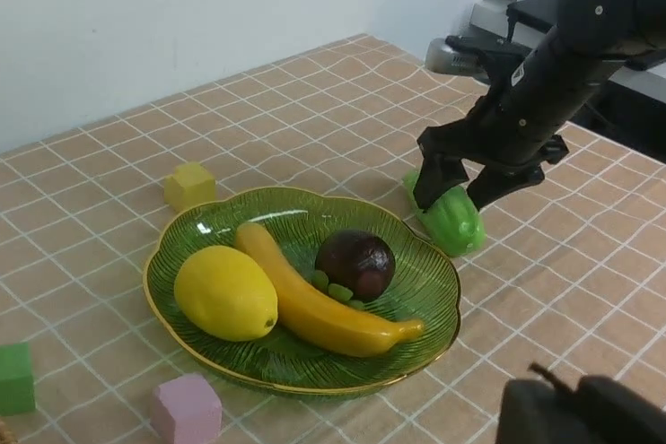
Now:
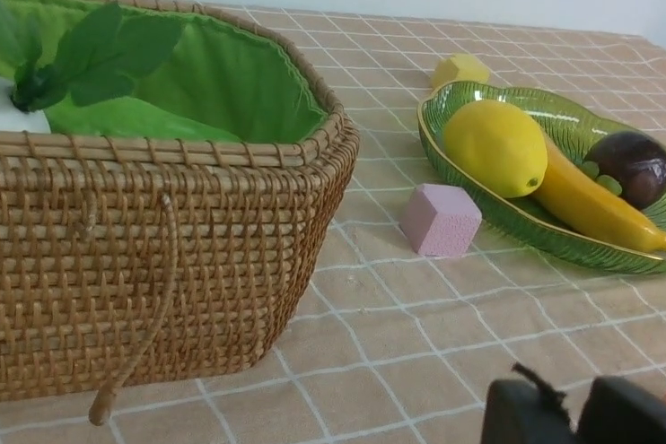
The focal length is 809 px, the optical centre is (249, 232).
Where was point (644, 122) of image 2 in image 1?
[377, 156]
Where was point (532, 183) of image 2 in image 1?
[269, 323]
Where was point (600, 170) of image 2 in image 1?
[329, 279]
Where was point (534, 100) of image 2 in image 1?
[261, 202]
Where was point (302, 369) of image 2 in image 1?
out of view
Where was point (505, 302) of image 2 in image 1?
out of view
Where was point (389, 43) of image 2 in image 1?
[119, 157]
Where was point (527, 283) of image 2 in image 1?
[283, 443]
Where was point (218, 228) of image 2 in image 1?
out of view
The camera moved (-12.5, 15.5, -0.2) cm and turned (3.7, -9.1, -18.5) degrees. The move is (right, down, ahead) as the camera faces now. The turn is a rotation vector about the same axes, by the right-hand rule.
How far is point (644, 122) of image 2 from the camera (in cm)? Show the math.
In image 1: (377, 156)
Lens distortion: small
With the camera's turn undone = (377, 156) rotated by (-3.7, 9.1, 18.5) degrees = (521, 273)
Disparity in y = 273 - 122 = 151 px
Pixels from centre = 273 - 232 = 41 px
Depth = (focal length * move down - pixels from centre * move ahead) / disparity = (809 * 15.5 - 41 * (-0.2)) / 151 = (12539.5 - (-8.2)) / 151 = 12547.7 / 151 = 83.1 cm
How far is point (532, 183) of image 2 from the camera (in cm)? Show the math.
In image 1: (269, 323)
Lens distortion: small
With the camera's turn undone = (269, 323) rotated by (-3.7, 9.1, 18.5) degrees = (358, 400)
Disparity in y = 400 - 183 = 217 px
Pixels from centre = 400 - 232 = 168 px
Depth = (focal length * move down - pixels from centre * move ahead) / disparity = (809 * 15.5 - 168 * (-0.2)) / 217 = (12539.5 - (-33.6)) / 217 = 12573.1 / 217 = 57.9 cm
